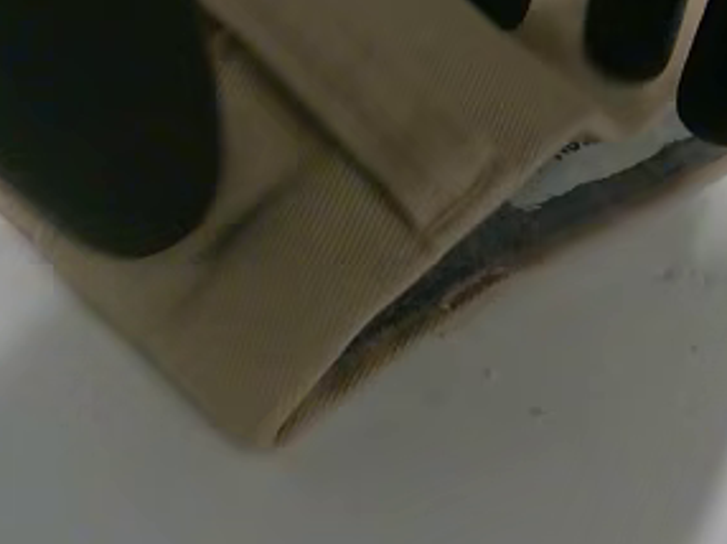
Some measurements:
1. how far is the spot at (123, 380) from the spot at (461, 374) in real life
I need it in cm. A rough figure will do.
4 centimetres
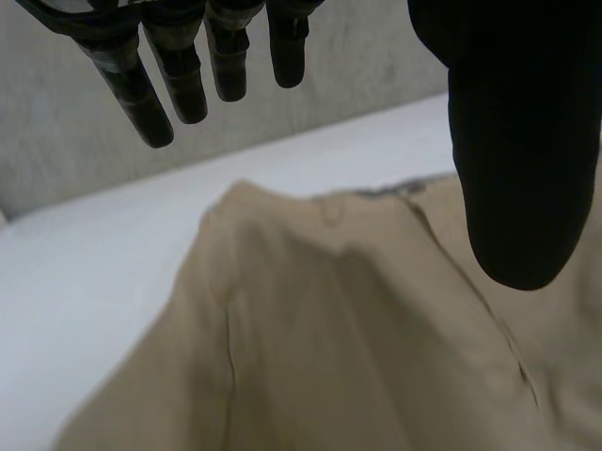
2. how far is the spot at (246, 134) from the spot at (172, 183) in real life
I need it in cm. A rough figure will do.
18 centimetres
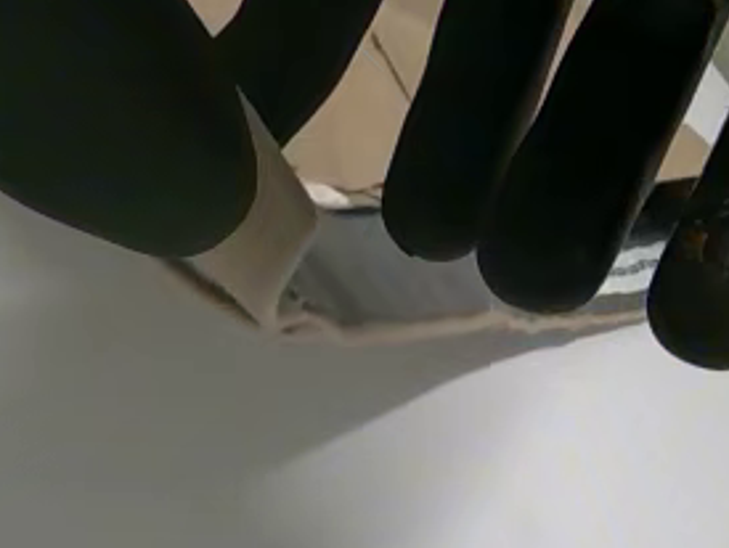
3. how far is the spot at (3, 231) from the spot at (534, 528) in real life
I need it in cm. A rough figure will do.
15 centimetres
